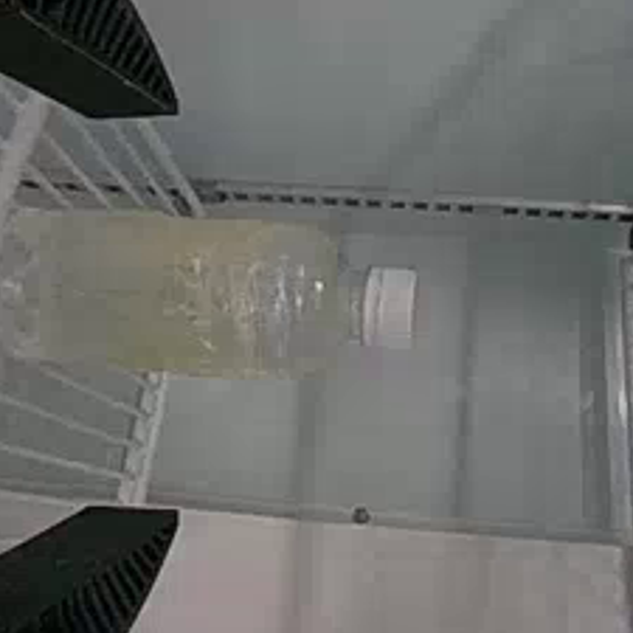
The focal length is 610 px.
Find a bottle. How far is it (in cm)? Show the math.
Pixel: (144, 291)
Opposite edges: (195, 372), (205, 220)
Span in the image = sqrt((205 - 195)**2 + (372 - 220)**2) = 152 px
Actual span ~ 5.4 cm
Distance from the camera = focal length * actual span / span in the image = 610 * 5.4 / 152 = 21.7 cm
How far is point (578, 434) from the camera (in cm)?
37.0
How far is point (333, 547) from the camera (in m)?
0.332
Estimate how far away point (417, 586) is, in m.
0.323
